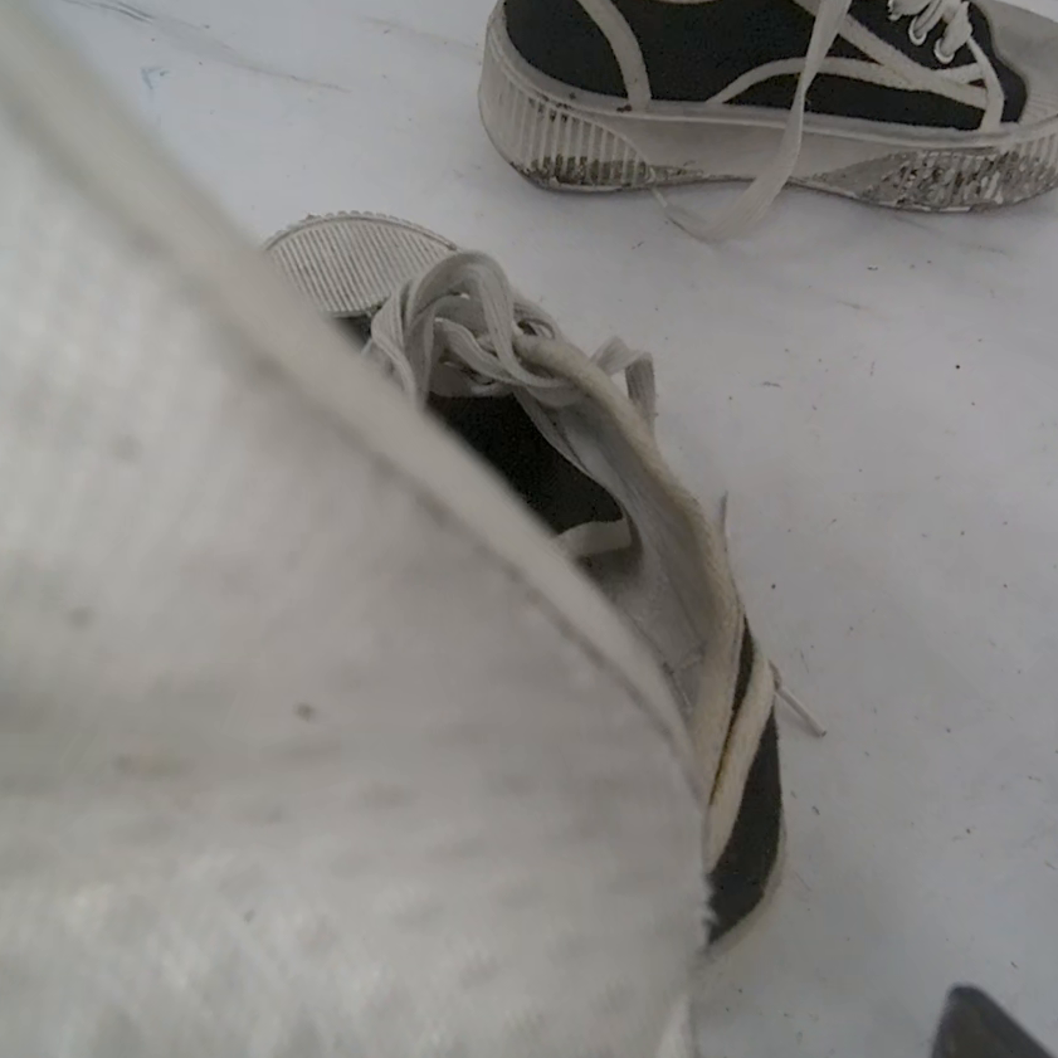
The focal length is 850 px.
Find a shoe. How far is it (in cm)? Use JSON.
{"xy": [721, 35], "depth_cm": 28.7}
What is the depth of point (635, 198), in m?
0.35
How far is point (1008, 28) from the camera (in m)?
0.34
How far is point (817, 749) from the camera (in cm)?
24.5
